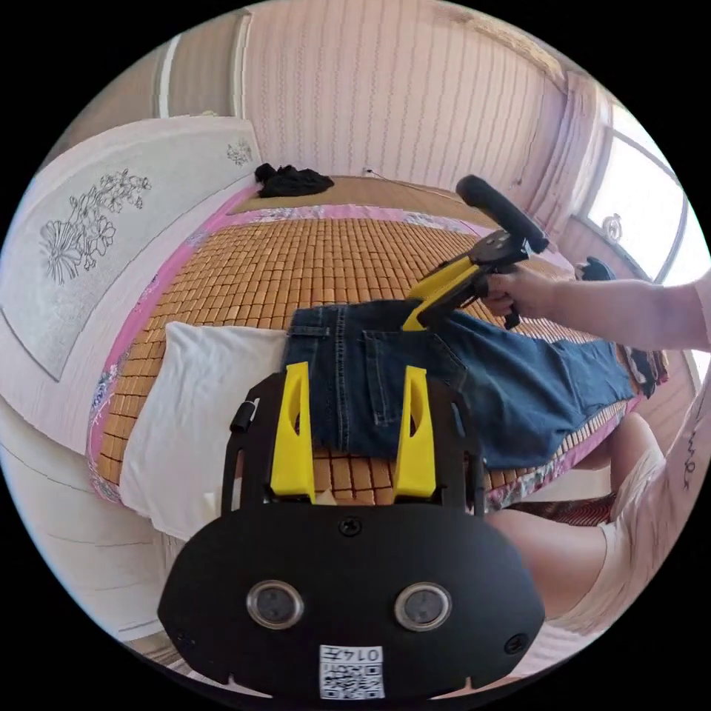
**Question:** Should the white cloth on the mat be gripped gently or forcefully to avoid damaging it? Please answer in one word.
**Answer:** Gently

**Question:** From the camera, how far is the dark blue jeans located at 473,378? Use a full sentence.
**Answer:** From the viewpoint of this photo, the dark blue jeans located at 473,378 are 28.8 cm away.

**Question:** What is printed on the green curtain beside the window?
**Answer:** The curtain beside the window is pink, not green.

**Question:** How far into the scene is the point located at 207,384, counting from the camera? Use a full sentence.
**Answer:** The point located at 207,384 appears at a camera distance of 26.3 cm.

**Question:** For the log: distance between the point located at 207,384 and the dark blue jeans located at 473,378? Use a full sentence.
**Answer:** Measured point to point, the point located at 207,384 and the dark blue jeans located at 473,378 are 39.9 cm apart.

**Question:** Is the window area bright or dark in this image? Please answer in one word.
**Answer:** Bright

**Question:** Guess how far the point at 353,464 is from the lens. Use a full sentence.
**Answer:** From where the picture was taken, the point at 353,464 is about 24.4 cm away.

